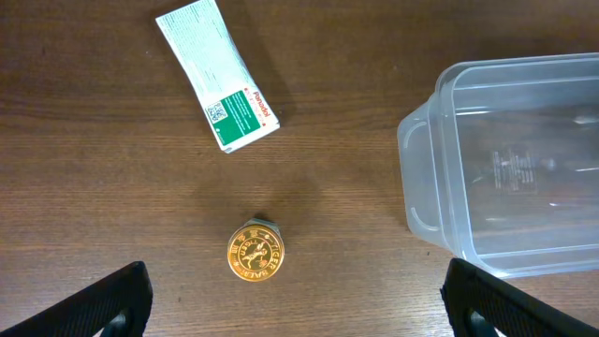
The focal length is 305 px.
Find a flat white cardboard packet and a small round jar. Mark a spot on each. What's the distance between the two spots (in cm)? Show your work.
Flat white cardboard packet: at (218, 75), depth ≈ 24.1 cm
Small round jar: at (255, 255), depth ≈ 20.8 cm
Offset in the image plane ≈ 13.8 cm
Depth offset = 24.1 − 20.8 = 3.3 cm
Total distance = √(offset in the image plane² + depth offset²) = √(13.8² + 3.3²) = 14.2 cm
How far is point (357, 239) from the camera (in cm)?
27.0
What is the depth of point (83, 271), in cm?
24.9
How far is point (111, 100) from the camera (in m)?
0.265
